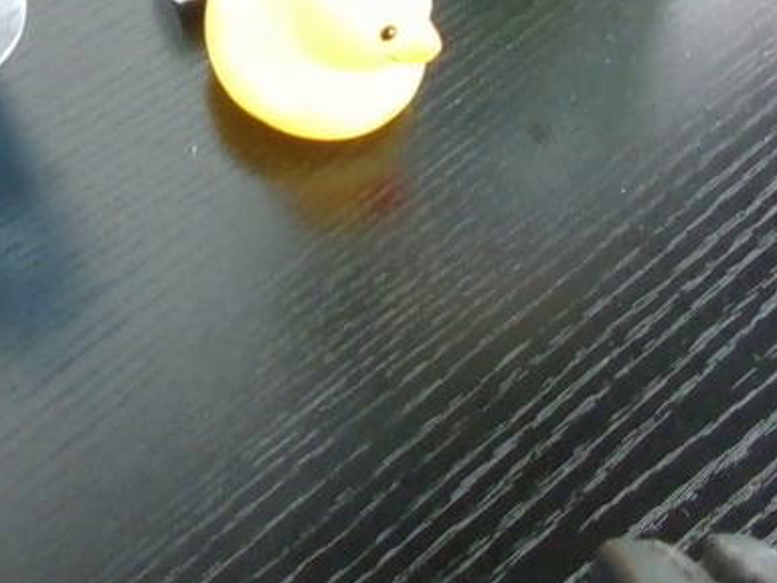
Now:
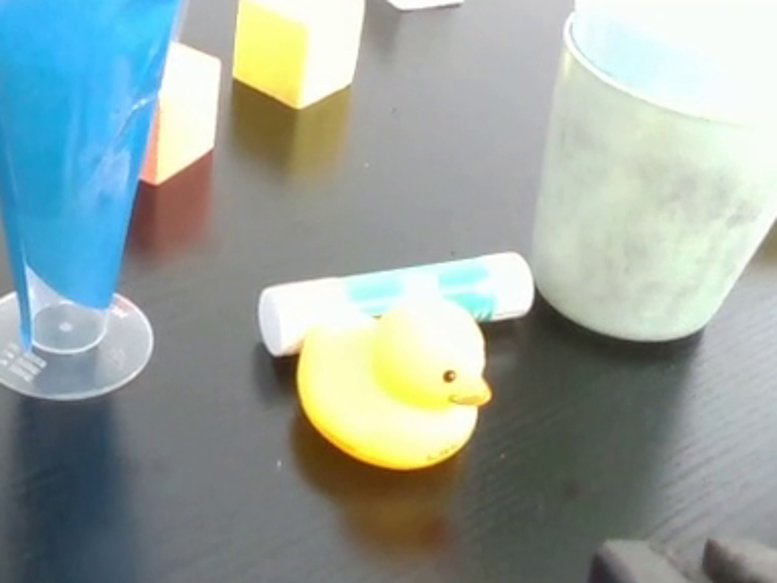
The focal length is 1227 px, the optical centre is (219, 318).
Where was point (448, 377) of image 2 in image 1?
[387, 34]
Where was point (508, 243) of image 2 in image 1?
out of view
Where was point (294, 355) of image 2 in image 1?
[200, 3]
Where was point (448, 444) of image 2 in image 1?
[391, 107]
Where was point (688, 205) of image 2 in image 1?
out of view
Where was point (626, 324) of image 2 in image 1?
out of view
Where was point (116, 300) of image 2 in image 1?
out of view
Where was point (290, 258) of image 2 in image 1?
out of view
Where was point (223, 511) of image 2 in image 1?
[134, 223]
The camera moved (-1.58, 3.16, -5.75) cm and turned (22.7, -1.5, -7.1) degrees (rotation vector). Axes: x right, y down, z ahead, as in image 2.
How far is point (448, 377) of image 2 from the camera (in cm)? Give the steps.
Same point in image 1: (387, 34)
Lens distortion: small
Without the rotation = (387, 34) rotated by (-22.7, 1.5, 7.1) degrees = (422, 551)
Shift in y = 551 - 377 = 174 px
Pixels from centre = 551 - 318 = 233 px
Depth = (focal length × move down - pixels from centre × move ahead) / shift = (1227 × 3.16 - 233 × (-5.75)) / 174 = (3877.32 - (-1339.75)) / 174 = 5217.07 / 174 = 30.0 cm
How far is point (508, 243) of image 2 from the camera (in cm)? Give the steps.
Same point in image 1: out of view, so can't triangulate
Depth by eye ≈ 41.7 cm
